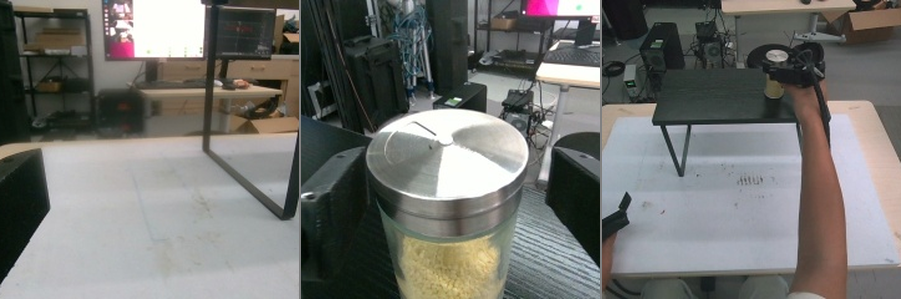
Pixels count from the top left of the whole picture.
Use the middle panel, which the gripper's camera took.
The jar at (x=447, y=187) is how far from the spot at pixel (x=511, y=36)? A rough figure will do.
11 feet

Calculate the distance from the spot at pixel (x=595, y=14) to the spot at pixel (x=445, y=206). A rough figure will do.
5 feet

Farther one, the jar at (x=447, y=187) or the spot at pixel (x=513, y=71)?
The spot at pixel (x=513, y=71)

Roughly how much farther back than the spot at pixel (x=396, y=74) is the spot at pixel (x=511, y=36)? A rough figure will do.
3 feet

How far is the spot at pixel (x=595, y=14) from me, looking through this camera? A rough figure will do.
4 feet

